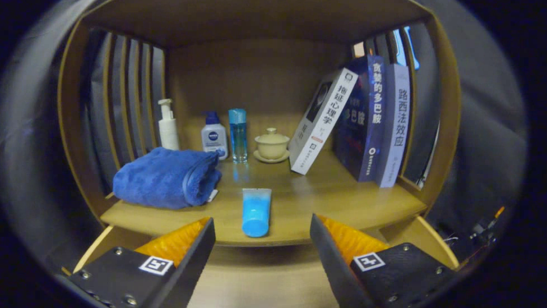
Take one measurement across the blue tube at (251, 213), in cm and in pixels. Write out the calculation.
Physical span ≈ 3.2 cm
Opposite edges: (242, 213), (270, 213)
Span in the image = 270 - 242 = 28 px
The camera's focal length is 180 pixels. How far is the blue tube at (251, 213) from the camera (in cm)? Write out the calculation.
Distance from the camera = focal length * physical span / span in the image = 180 * 3.2 / 28 = 20.6 cm
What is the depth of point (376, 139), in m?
0.280
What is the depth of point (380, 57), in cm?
23.2
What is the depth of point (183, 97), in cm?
45.3
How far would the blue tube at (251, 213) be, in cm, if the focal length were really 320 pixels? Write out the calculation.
Distance from the camera = focal length * physical span / span in the image = 320 * 3.2 / 28 = 36.6 cm
